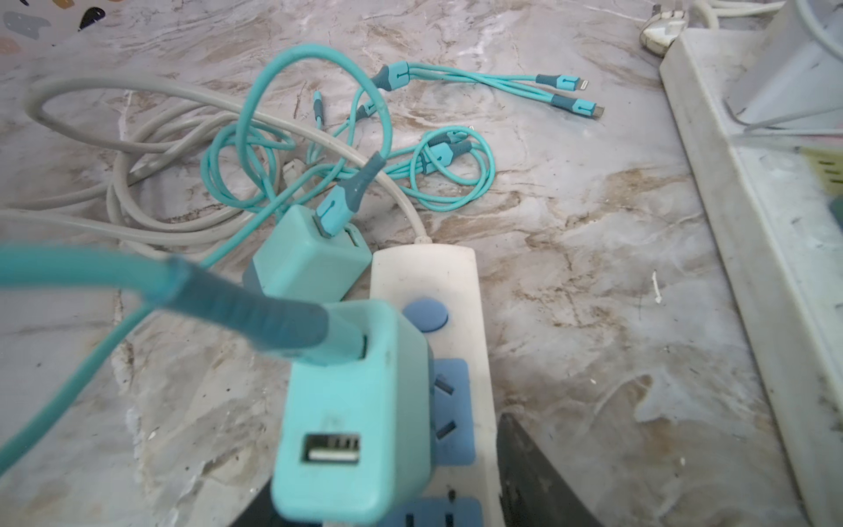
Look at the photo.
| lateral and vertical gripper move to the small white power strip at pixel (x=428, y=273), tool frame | 0.5 centimeters right / 2.2 centimeters up |
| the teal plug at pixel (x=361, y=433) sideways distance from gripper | 1.1 centimeters left |
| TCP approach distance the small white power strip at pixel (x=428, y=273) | 5.7 centimeters |
